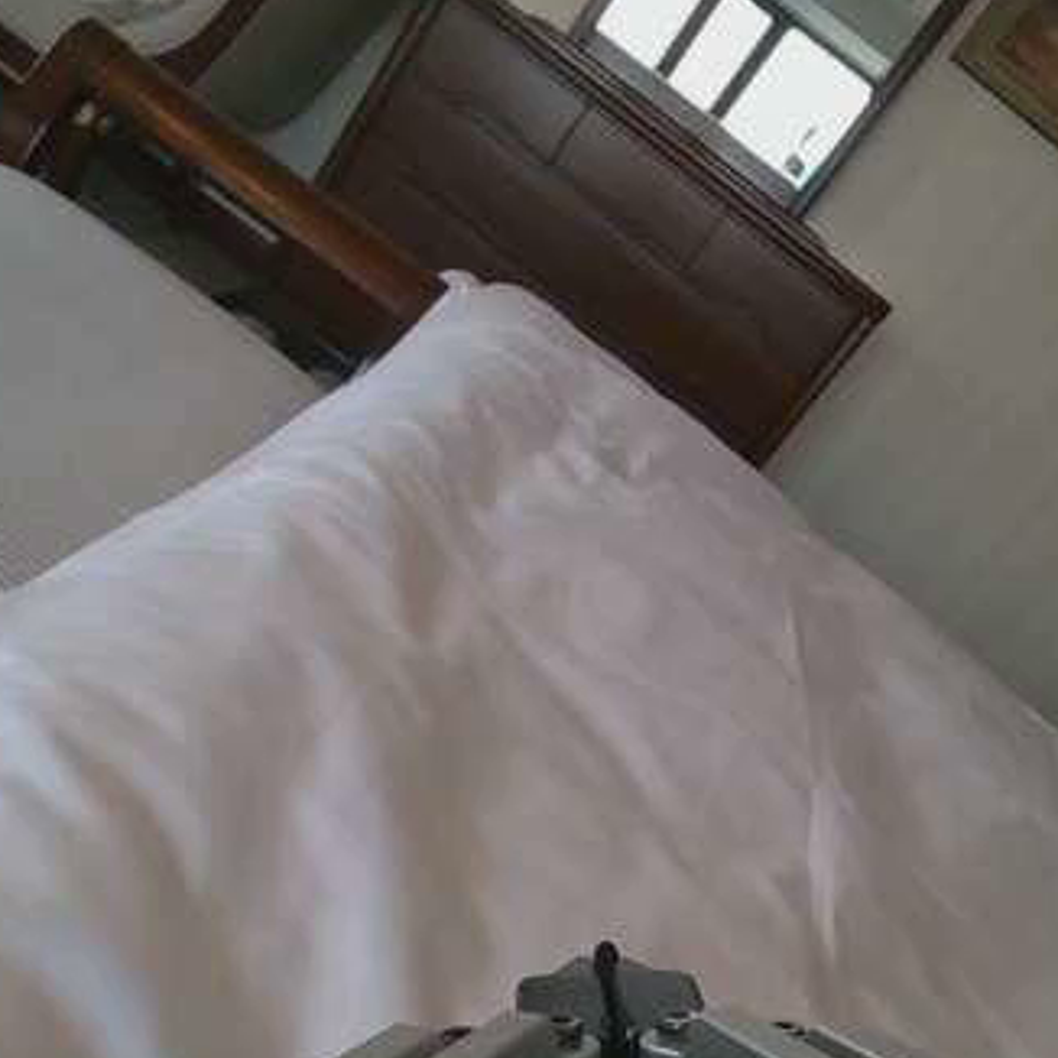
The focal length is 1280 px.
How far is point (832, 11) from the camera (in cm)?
290.1
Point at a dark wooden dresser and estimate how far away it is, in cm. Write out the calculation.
Location: (504, 157)
Endpoints: (383, 75), (829, 377)
Span in the image = sqrt((829 - 383)^2 + (377 - 75)^2) = 539 px
Physical span: about 113.3 cm
Depth = focal length * physical span / span in the image = 1280 * 113.3 / 539 = 269.1 cm
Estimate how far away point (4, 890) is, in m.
0.273
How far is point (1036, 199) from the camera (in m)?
3.032
